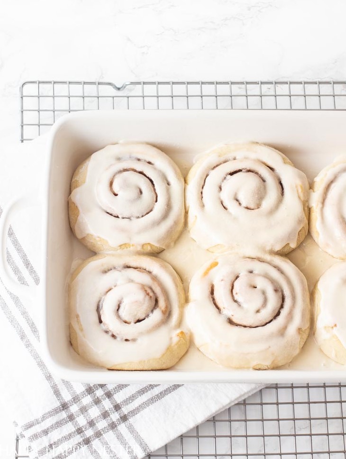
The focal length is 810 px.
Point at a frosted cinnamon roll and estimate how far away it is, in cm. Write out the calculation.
Location: (249, 311)
Edges: (190, 301), (309, 319)
Size in the image = √((309 - 190)² + (319 - 301)²) = 120 px
True size ≈ 9.5 cm
Distance = focal length · true size / size in the image = 810 · 9.5 / 120 = 64.1 cm
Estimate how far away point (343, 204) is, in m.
0.670
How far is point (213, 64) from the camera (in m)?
0.793
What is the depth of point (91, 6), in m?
0.804
